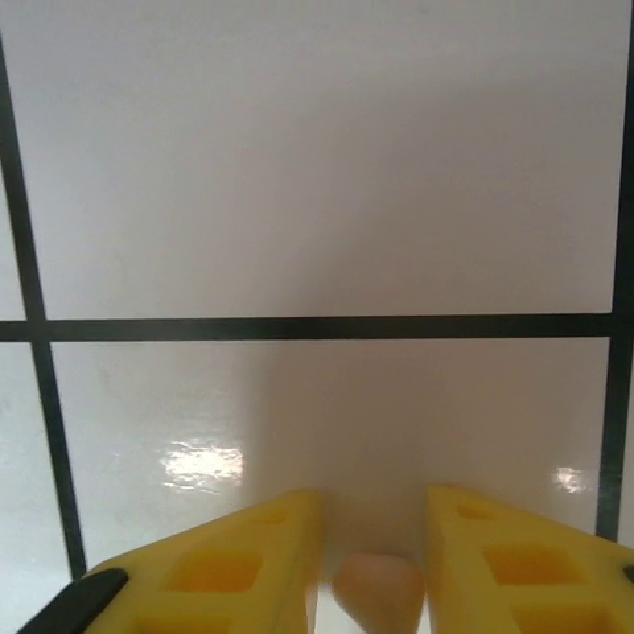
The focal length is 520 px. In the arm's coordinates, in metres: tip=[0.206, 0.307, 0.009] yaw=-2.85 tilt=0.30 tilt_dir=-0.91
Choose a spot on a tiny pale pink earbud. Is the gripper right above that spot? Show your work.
Tiny pale pink earbud: at (377, 592)
Where the gripper would land: (372, 513)
Gap right in the image ≈ 0.001 m
Gap up in the image ≈ -0.013 m
Image right, in the arm's axes = (cos(yaw), sin(yaw)) = (cos(-2.85), sin(-2.85)) = (-0.958, -0.287)
Image up, in the arm's axes = (-sin(yaw), cos(yaw)) = (0.287, -0.958)
Move = gap right × image right + gap up × image up = 0.001 × (-0.958, -0.287) + (-0.013) × (0.287, -0.958) = (-0.005, 0.012) m
Target = tip + move = (0.206, 0.307) + (-0.005, 0.012) = (0.201, 0.319) m
Distance to move = √((-0.005)² + 0.012²) = 0.013 m
Lined up (within 0.02 m)? 0.013 < 0.02, so yes
